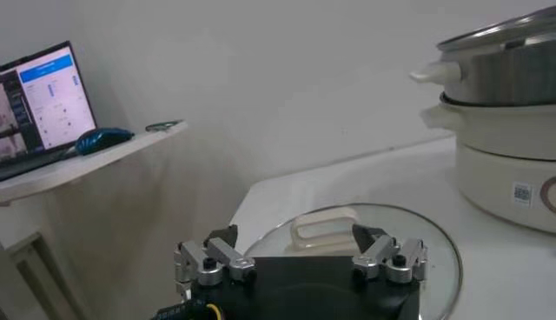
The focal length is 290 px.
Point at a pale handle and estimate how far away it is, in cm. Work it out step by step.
Pixel: (440, 72)
Edge pixels: (410, 73), (460, 73)
Span in pixels = 460 - 410 = 50 px
Actual span ≈ 6.4 cm
Distance from the camera = focal length × actual span / span in pixels = 290 × 6.4 / 50 = 37.1 cm
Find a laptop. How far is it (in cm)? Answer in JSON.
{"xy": [47, 116], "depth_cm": 72.7}
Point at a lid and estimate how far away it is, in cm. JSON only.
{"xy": [532, 24], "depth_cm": 24.9}
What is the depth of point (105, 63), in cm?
75.0
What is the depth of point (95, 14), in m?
0.712
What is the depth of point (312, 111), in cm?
69.8
